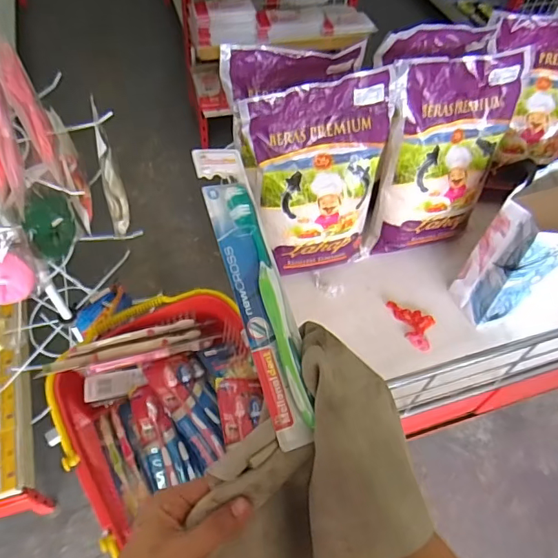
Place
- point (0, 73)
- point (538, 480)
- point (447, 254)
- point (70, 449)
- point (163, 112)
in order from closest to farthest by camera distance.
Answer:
point (0, 73) < point (70, 449) < point (447, 254) < point (538, 480) < point (163, 112)

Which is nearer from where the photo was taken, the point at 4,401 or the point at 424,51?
the point at 424,51

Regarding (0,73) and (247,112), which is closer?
(0,73)

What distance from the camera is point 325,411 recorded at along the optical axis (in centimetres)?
32.1

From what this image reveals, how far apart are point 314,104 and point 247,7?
1328 millimetres

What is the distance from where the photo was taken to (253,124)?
813mm

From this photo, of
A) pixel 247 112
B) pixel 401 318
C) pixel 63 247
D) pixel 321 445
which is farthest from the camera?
pixel 401 318

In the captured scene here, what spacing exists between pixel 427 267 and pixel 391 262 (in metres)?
0.087

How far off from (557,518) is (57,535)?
1374mm

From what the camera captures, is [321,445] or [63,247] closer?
[321,445]

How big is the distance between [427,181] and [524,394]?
84.5 centimetres

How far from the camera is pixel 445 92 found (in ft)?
3.024

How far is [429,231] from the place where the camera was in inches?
42.35

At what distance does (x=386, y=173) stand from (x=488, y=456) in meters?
0.980

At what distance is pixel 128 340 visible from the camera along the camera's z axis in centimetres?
68.0

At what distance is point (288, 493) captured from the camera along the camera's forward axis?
36.4cm

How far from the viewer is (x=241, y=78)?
0.890 meters

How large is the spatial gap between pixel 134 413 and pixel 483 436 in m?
1.218

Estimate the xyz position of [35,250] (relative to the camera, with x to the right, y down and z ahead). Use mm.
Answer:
(-348, -40, 674)

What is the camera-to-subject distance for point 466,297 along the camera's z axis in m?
1.025

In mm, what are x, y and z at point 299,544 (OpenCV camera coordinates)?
(16, 204, 364)

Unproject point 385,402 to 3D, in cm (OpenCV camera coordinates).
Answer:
(7.4, 8.7, 33.7)

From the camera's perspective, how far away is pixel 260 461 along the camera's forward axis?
326 mm
